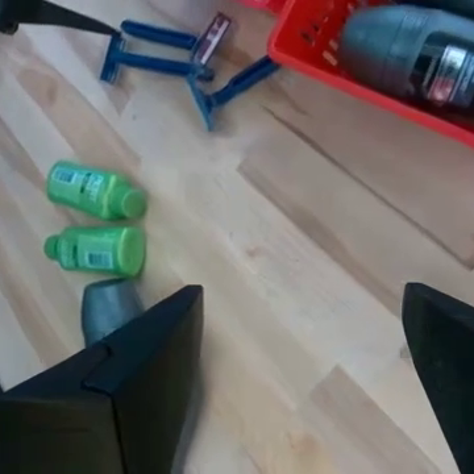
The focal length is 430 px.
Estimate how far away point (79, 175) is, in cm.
33.8
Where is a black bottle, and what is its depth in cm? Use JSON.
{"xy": [433, 58], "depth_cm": 19.1}
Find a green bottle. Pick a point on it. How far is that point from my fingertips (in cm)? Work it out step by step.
Where the fingertips would meet: at (313, 309), depth ~ 10.9 cm
Green bottle: at (94, 190), depth ~ 32.7 cm
Ahead = object depth - fingertip depth = 32.7 - 10.9 = 21.8 cm
Right of the fingertips ~ -14.6 cm
Down from the fingertips ~ -5.3 cm
Straight-line distance = sqrt(ahead**2 + right**2 + down**2) = sqrt(21.8**2 + (-14.6)**2 + (-5.3)**2) = 26.8 cm
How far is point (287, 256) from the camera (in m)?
0.268
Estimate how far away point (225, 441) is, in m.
0.282
